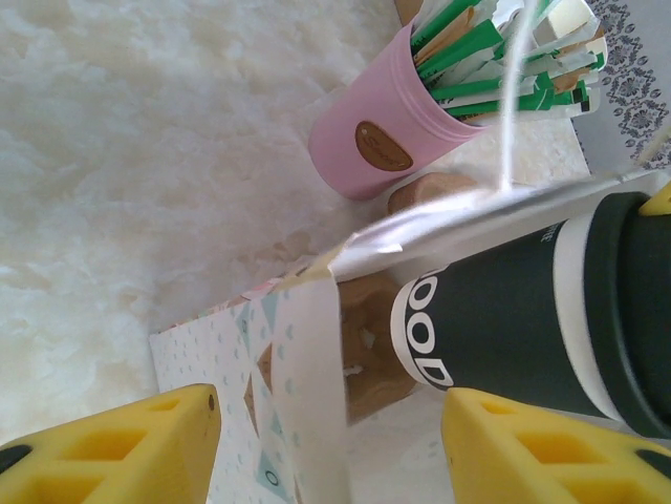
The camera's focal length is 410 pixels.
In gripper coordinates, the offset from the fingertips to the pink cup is 43 mm right, 16 mm up and 275 mm forward.
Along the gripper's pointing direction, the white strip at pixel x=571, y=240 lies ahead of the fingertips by 64 mm.
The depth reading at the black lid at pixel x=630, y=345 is 129 mm.
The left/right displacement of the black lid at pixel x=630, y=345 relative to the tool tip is 94 mm right.
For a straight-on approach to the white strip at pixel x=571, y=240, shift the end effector 85 mm right and 13 mm up.
